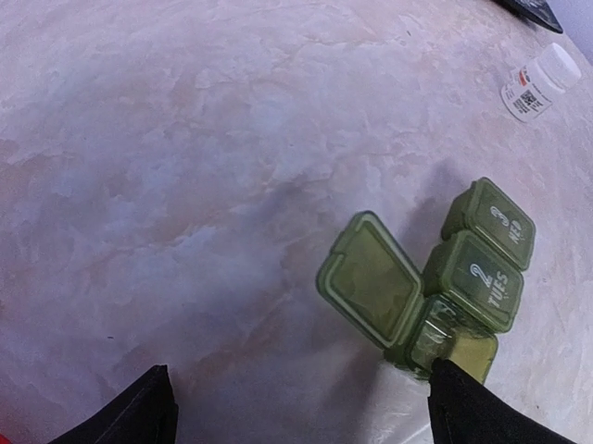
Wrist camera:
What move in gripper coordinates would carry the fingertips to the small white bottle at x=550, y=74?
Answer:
6.3 in to the right, 4.2 in up and 4.4 in forward
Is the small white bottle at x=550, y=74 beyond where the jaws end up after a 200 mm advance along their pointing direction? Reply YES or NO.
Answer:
NO
